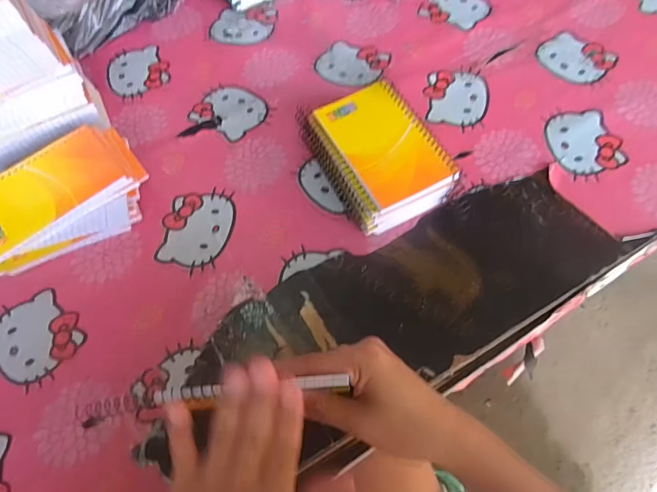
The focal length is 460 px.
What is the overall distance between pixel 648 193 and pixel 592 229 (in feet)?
0.258

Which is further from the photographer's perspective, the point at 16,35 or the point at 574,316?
the point at 574,316

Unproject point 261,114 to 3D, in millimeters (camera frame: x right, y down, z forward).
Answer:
(-77, -150, 522)

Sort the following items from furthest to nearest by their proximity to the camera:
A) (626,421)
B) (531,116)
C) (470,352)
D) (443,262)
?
(626,421)
(531,116)
(443,262)
(470,352)

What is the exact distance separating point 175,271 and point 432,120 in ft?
1.038

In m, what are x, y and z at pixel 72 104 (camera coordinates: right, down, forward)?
(-0.262, -0.144, 0.469)

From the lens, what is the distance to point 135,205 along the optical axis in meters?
0.456

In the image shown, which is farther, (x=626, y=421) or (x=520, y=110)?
(x=626, y=421)

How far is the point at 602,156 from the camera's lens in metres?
0.472

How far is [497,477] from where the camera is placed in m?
0.303

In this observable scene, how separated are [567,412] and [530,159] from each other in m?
0.931

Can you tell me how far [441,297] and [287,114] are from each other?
265mm

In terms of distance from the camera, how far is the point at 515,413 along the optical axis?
1.178m

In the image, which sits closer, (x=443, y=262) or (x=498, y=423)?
(x=443, y=262)

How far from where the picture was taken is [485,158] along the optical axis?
478mm

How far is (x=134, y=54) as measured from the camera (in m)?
0.582

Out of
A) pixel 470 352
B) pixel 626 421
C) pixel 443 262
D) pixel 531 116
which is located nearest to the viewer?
pixel 470 352

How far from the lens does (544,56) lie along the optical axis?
543 millimetres

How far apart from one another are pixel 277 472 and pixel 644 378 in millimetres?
1290

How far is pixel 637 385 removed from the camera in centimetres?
120.6

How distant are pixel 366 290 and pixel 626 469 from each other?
3.663 ft

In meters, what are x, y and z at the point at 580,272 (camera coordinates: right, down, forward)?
(0.225, 0.024, 0.411)

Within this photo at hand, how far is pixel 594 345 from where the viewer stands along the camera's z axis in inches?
49.86
